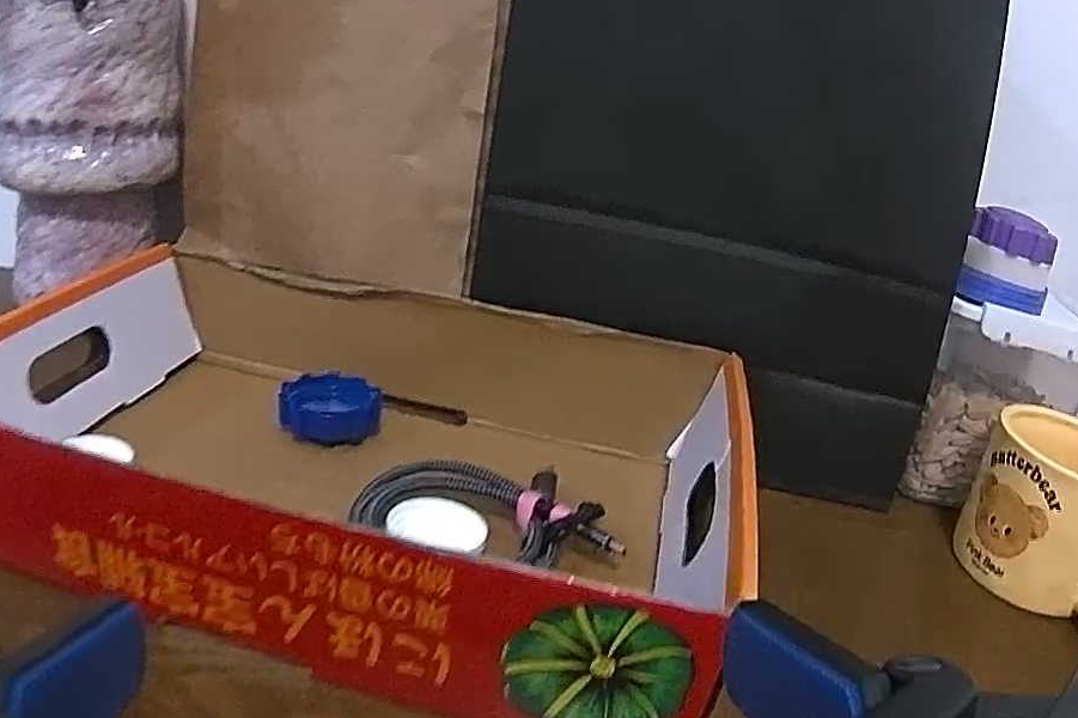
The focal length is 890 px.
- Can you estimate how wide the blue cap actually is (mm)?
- approx. 54 millimeters
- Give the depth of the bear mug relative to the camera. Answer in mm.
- approx. 347 millimeters
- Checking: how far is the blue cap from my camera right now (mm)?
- approx. 446 millimeters
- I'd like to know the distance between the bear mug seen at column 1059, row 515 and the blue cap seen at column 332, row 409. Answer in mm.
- approx. 367 millimeters
